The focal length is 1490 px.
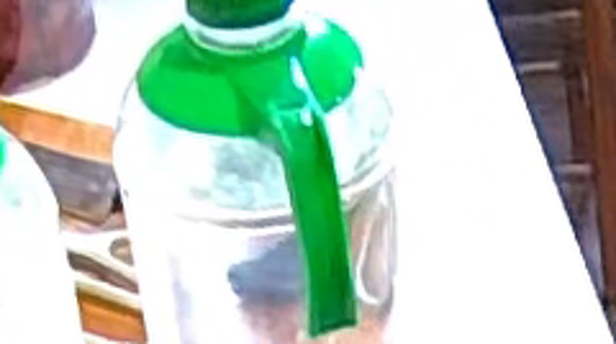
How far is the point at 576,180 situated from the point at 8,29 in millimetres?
1416

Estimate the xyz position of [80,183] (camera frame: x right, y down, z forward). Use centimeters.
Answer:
(-14.4, 0.7, 94.0)

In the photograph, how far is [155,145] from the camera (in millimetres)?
613

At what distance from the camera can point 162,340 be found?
688mm

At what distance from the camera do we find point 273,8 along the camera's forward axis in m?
0.550

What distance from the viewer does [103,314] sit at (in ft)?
2.734

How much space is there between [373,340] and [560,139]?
1.869 m

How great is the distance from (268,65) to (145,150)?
0.261 feet

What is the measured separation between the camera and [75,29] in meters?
1.083

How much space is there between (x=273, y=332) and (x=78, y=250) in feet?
0.683

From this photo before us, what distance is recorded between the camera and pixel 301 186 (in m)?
0.541

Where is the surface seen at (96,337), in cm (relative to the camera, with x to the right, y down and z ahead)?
(-11.7, 9.1, 81.9)

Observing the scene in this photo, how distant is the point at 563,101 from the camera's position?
8.306 feet

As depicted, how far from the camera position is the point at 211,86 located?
0.573m

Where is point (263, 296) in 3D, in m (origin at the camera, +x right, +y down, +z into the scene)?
(-0.022, 0.060, 0.720)

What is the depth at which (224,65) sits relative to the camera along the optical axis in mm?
573
